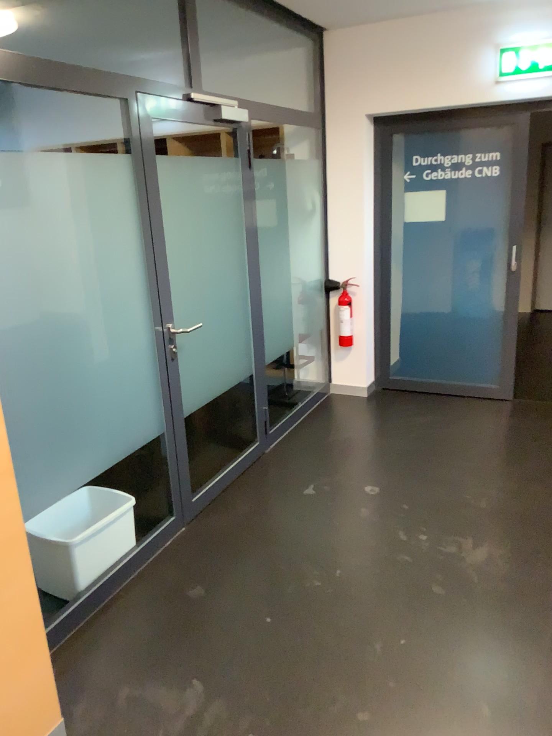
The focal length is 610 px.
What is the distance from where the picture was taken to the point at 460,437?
12.8ft

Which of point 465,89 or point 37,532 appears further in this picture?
point 465,89

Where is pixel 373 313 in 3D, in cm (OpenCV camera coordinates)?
(77, -36, 474)

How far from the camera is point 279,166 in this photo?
4516mm

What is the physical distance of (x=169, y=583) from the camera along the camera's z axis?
2598 mm

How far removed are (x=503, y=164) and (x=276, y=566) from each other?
3043 millimetres

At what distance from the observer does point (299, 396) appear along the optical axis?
4.64 meters

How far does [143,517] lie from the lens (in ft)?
10.2

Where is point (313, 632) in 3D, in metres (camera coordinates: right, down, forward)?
(0.14, 1.02, 2.27)

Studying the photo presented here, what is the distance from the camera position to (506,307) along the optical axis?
14.1 feet

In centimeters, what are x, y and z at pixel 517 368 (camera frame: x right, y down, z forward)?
(178, 6, 445)

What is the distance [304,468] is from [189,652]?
1.52 meters

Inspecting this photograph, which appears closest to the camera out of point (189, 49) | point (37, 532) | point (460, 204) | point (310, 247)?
point (37, 532)

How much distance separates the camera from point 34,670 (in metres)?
1.77

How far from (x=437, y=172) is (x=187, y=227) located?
7.31 feet

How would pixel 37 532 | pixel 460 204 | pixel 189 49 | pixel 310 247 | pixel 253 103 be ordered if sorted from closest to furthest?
pixel 37 532 → pixel 189 49 → pixel 253 103 → pixel 460 204 → pixel 310 247

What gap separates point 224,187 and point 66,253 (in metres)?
1.24

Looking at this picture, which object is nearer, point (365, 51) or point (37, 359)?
point (37, 359)

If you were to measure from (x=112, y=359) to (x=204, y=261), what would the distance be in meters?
0.83

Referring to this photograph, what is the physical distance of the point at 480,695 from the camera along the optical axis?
1956 millimetres

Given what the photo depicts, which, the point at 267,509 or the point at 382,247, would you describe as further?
the point at 382,247

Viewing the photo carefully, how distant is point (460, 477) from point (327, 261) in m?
1.96

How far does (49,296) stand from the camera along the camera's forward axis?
2145 mm
